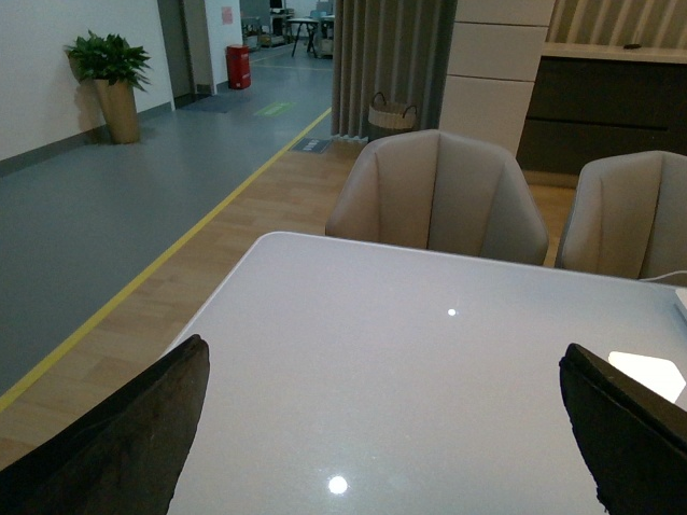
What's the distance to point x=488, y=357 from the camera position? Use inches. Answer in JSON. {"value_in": 23.2}
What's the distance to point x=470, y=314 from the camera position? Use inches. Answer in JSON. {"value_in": 26.8}
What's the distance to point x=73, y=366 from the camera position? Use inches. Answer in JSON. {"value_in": 53.4}
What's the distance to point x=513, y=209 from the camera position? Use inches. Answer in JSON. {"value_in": 32.4}
